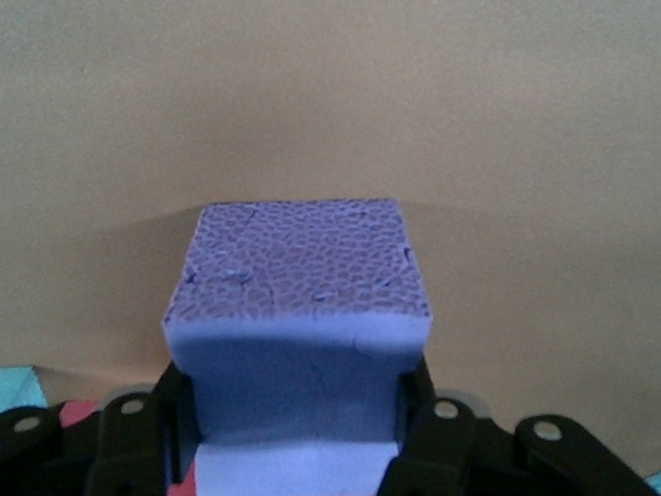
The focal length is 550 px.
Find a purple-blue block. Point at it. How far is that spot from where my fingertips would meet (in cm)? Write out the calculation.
Where the fingertips would meet: pixel (303, 377), depth ≈ 16.4 cm
Purple-blue block: pixel (299, 312), depth ≈ 12.5 cm
Ahead = object depth - fingertip depth = 12.5 - 16.4 = -3.9 cm
Right of the fingertips ≈ 0.2 cm
Down from the fingertips ≈ -3.0 cm
Straight-line distance = √(ahead² + right² + down²) = √((-3.9)² + 0.2² + (-3.0)²) = 4.9 cm
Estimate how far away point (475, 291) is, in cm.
18.9
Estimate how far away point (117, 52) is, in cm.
15.3
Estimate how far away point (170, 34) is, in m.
0.151
